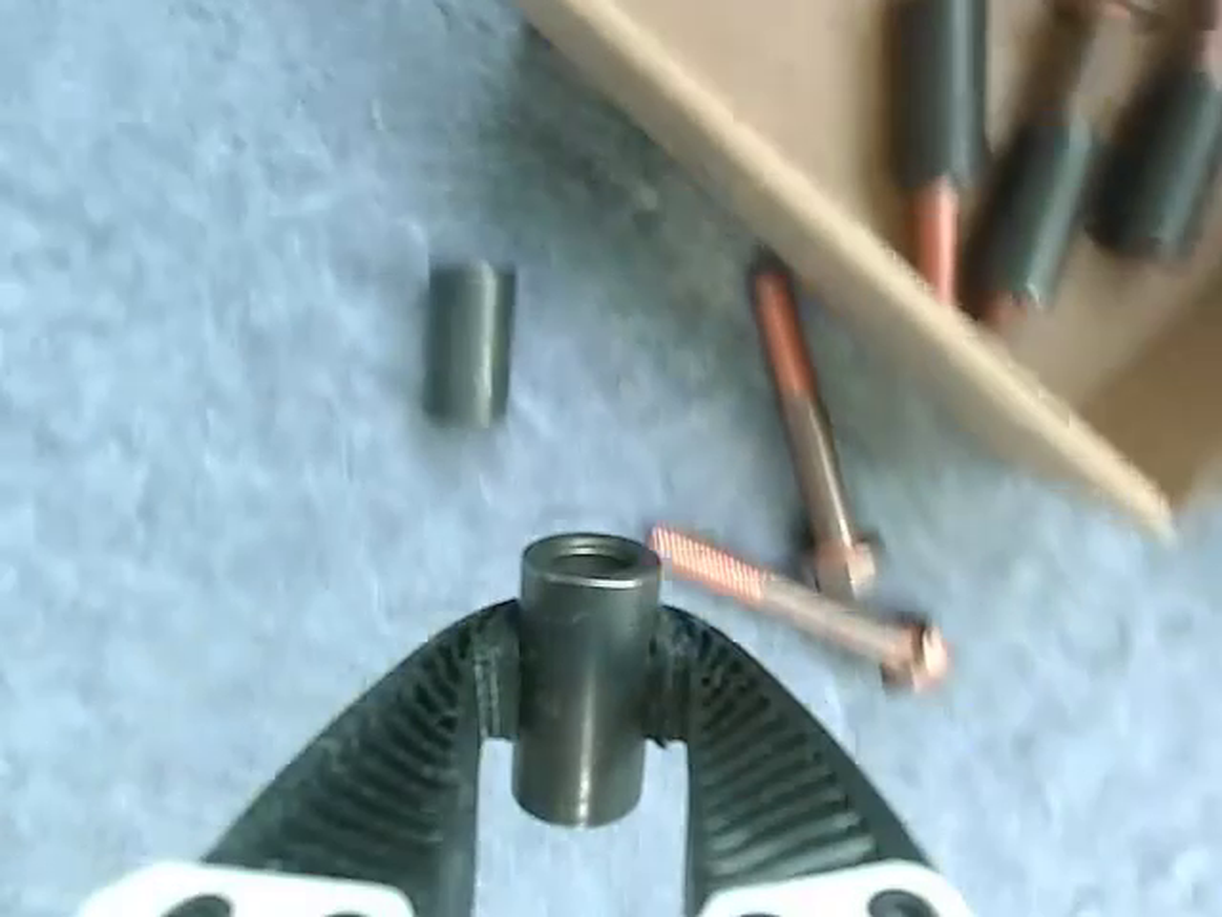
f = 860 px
Could you tell me the width of the loose sleeve near (x=468, y=342) in mm? Answer in a sentence. -> Edge to edge, the loose sleeve near (x=468, y=342) spans 19 mm.
Give an estimate of the overall length of the loose sleeve near (x=468, y=342). Give it in mm. Answer in a sentence. -> Measured along its longest side, the loose sleeve near (x=468, y=342) is about 33 mm.
Does the loose sleeve near (x=468, y=342) or the held sleeve near (x=583, y=747) sit farther from the camera? Answer in a sentence. -> Checking the loose sleeve near (x=468, y=342) against the held sleeve near (x=583, y=747), the farther from the camera turns out to be the loose sleeve.
Which is closer: the fuzzy grey worktop, the cardboard box? Answer in a sentence. -> Measured from the camera, the closer of the fuzzy grey worktop and the cardboard box is the cardboard box.
Compute the norm of the vector from the coppery threaded bolt near (x=812, y=449) to the loose sleeve near (x=468, y=342). Give it in mm. Answer in a sentence. -> distance from the coppery threaded bolt to the loose sleeve near (x=468, y=342) is roughly 77 mm
